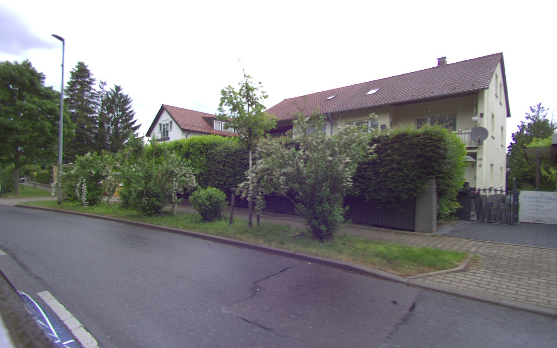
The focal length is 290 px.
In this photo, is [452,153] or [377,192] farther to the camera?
[377,192]

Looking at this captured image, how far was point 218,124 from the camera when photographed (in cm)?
3930

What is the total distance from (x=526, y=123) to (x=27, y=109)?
51.1 metres

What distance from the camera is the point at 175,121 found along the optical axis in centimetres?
3563

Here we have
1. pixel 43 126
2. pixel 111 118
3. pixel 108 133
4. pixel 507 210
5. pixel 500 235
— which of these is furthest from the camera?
pixel 111 118

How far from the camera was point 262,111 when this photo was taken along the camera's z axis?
287 inches

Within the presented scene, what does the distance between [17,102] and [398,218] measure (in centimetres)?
2845

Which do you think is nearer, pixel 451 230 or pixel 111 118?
pixel 451 230

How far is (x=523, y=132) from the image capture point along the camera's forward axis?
34.8 meters

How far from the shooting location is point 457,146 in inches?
264

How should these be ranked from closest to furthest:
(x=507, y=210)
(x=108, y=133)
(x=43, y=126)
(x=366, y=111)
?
(x=507, y=210), (x=366, y=111), (x=43, y=126), (x=108, y=133)

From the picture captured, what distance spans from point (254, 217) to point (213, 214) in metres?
1.99

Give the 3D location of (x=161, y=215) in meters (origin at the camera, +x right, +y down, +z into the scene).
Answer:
(-4.15, 1.53, 10.63)

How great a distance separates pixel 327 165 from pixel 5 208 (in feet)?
60.5

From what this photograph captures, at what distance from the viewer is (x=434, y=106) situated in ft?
55.9

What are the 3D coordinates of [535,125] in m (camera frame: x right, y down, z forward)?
(30.79, -5.50, 34.06)

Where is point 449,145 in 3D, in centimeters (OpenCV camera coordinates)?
(412, -63, 680)

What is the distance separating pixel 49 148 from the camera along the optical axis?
84.4ft

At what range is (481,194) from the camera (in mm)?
9661

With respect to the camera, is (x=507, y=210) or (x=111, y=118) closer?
(x=507, y=210)

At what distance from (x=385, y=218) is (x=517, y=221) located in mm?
4680

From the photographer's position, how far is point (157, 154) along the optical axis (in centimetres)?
1588

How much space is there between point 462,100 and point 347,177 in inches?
557
